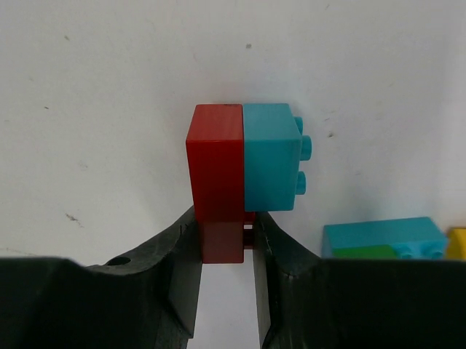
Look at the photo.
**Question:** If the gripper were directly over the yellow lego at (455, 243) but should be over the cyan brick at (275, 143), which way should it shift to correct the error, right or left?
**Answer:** Left.

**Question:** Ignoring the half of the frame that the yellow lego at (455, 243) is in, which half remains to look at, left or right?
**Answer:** Left.

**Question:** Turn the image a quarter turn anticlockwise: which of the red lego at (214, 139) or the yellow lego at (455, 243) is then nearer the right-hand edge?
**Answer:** The yellow lego.

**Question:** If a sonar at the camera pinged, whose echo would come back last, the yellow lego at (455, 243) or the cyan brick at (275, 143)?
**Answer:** The yellow lego.

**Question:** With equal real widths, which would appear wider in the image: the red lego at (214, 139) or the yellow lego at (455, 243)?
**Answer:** The red lego.

